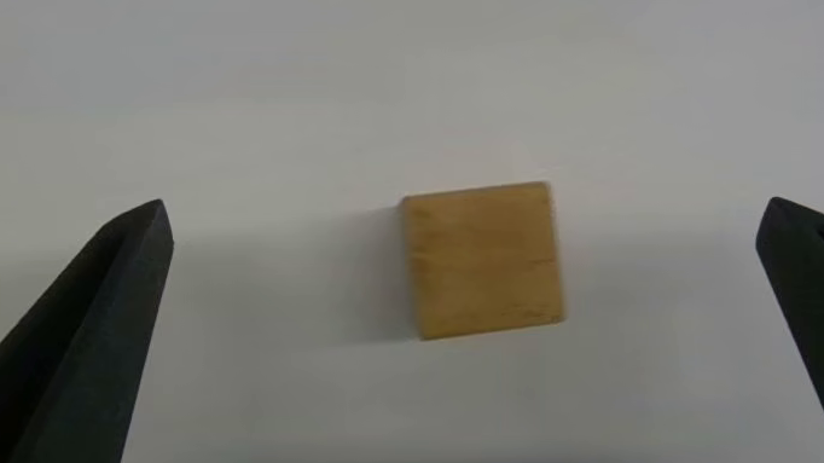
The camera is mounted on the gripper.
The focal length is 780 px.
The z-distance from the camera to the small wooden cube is 15 cm.
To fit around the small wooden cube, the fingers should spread 3 cm.
